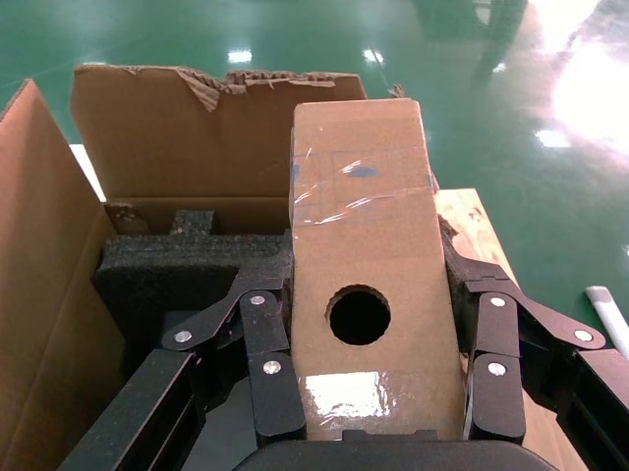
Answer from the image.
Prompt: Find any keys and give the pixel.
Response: no keys in view

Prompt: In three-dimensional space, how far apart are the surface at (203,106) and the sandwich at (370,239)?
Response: no sandwich in view

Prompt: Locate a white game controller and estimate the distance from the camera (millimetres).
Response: not in the image

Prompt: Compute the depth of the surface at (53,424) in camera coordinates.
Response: 343 mm

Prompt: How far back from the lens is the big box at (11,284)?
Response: 307 mm

